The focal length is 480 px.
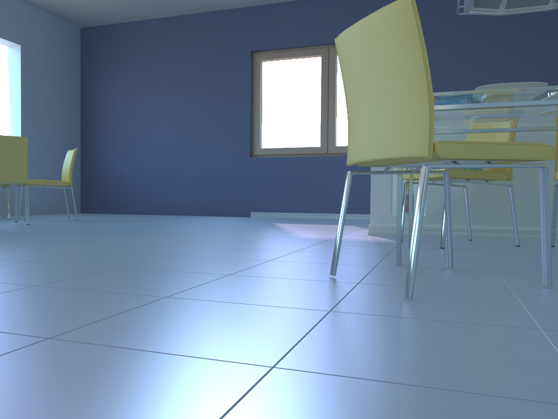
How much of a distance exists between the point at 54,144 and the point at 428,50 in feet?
15.2

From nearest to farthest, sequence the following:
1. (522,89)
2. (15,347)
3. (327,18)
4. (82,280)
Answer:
(15,347)
(82,280)
(522,89)
(327,18)

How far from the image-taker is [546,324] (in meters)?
0.91

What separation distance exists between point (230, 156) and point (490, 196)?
3.52m

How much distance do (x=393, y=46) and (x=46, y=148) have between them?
5.79 m

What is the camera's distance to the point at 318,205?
551 centimetres

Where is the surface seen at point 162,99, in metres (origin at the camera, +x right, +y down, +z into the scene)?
(-1.49, -1.40, 6.14)

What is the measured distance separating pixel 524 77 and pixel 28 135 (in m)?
5.51

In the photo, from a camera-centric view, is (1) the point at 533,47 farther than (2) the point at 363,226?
Yes

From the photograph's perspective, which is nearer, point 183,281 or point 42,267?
point 183,281

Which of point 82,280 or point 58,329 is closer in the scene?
point 58,329

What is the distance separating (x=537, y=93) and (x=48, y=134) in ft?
19.1

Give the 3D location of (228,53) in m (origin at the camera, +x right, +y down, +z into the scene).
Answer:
(-0.62, -1.89, 5.84)

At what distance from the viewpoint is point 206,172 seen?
596 centimetres

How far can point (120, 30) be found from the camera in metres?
6.32

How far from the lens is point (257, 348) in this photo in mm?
748

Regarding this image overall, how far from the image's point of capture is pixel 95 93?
6.47 meters

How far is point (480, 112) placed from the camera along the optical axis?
190 centimetres

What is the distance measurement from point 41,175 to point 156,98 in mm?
1696

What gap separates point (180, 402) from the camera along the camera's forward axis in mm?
547

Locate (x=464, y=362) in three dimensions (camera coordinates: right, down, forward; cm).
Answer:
(26, 22, 69)

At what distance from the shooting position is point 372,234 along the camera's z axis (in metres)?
3.12

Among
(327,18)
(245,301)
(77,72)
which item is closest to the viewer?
(245,301)
